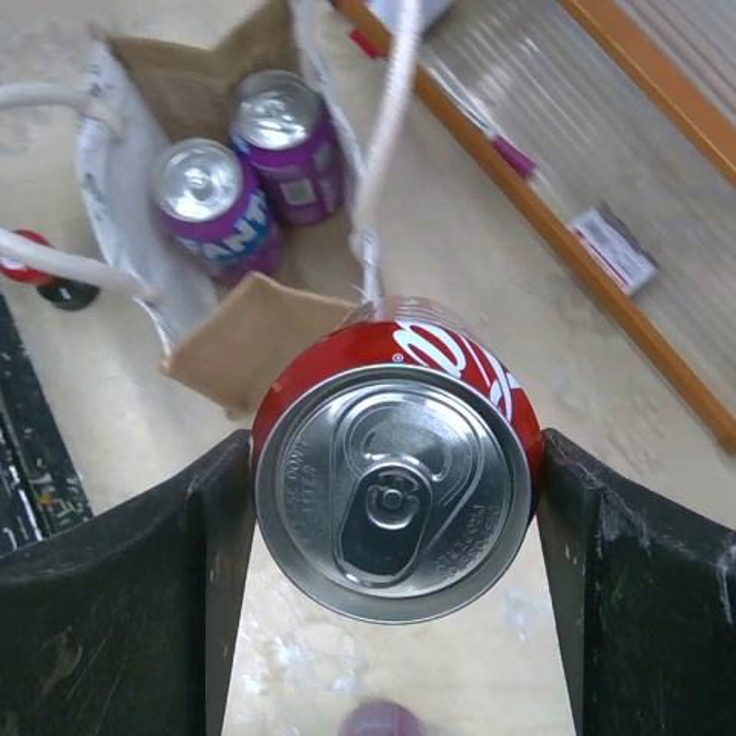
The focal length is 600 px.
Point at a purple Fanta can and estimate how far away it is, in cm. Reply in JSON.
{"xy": [281, 131], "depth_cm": 37.0}
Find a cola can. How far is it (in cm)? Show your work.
Position in the image: (397, 437)
Edges: (302, 353), (489, 588)
Size in the image = √((489 − 302)² + (588 − 353)²) = 300 px
Physical size ≈ 6.0 cm
Depth = focal length × physical size / size in the image = 600 × 6.0 / 300 = 12.0 cm
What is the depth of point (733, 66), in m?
0.497
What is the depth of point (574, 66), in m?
0.506
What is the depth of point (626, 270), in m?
0.453
